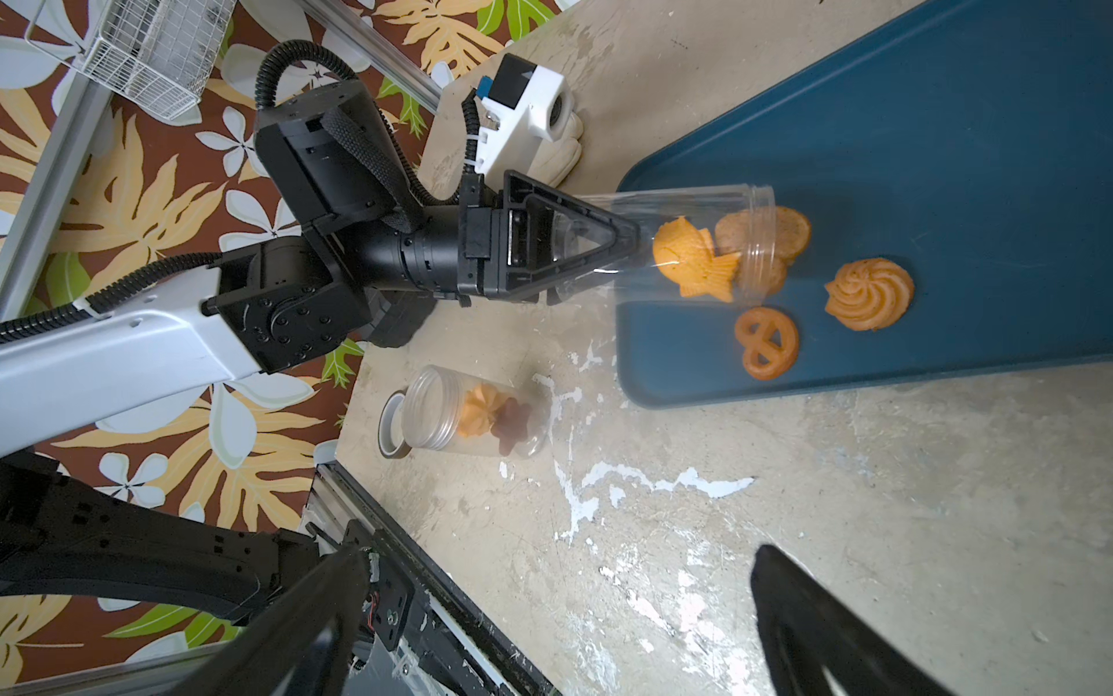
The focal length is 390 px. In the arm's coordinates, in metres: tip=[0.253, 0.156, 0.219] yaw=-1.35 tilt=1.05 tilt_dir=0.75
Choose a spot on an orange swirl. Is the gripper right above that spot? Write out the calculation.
Orange swirl: pixel (869, 293)
Spot straight below the gripper: (778, 539)
Error right in the image ≈ 0.076 m
Error up in the image ≈ 0.124 m
Image right, in the arm's axes = (cos(yaw), sin(yaw)) = (cos(-1.35), sin(-1.35)) = (0.219, -0.976)
Image up, in the arm's axes = (-sin(yaw), cos(yaw)) = (0.976, 0.219)
Move = error right · image right + error up · image up = 0.076 · (0.219, -0.976) + 0.124 · (0.976, 0.219) = (0.138, -0.047) m
Target = tip + move = (0.253, 0.156) + (0.138, -0.047) = (0.391, 0.109) m
Length of the move = √(0.138² + (-0.047)²) = 0.146 m
Lined up (within 0.02 m)? 0.146 ≥ 0.02, so no
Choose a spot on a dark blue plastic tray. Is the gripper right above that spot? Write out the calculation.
Dark blue plastic tray: pixel (964, 151)
Spot straight below the gripper: (778, 539)
Error right in the image ≈ 0.135 m
Error up in the image ≈ 0.194 m
Image right, in the arm's axes = (cos(yaw), sin(yaw)) = (cos(-1.35), sin(-1.35)) = (0.219, -0.976)
Image up, in the arm's axes = (-sin(yaw), cos(yaw)) = (0.976, 0.219)
Move = error right · image right + error up · image up = 0.135 · (0.219, -0.976) + 0.194 · (0.976, 0.219) = (0.219, -0.089) m
Target = tip + move = (0.253, 0.156) + (0.219, -0.089) = (0.472, 0.067) m
Length of the move = √(0.219² + (-0.089)²) = 0.236 m
Lined up (within 0.02 m)? 0.236 ≥ 0.02, so no
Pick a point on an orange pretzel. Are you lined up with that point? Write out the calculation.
Orange pretzel: pixel (766, 341)
Spot straight below the gripper: (778, 539)
Error right in the image ≈ 0.016 m, after correcting for the viewing angle (in raw pixels, the point is left of the landing spot)
Error up in the image ≈ 0.114 m
Image right, in the arm's axes = (cos(yaw), sin(yaw)) = (cos(-1.35), sin(-1.35)) = (0.219, -0.976)
Image up, in the arm's axes = (-sin(yaw), cos(yaw)) = (0.976, 0.219)
Move = error right · image right + error up · image up = 0.016 · (0.219, -0.976) + 0.114 · (0.976, 0.219) = (0.115, 0.009) m
Target = tip + move = (0.253, 0.156) + (0.115, 0.009) = (0.368, 0.165) m
Length of the move = √(0.115² + 0.009²) = 0.115 m
Lined up (within 0.02 m)? 0.115 ≥ 0.02, so no
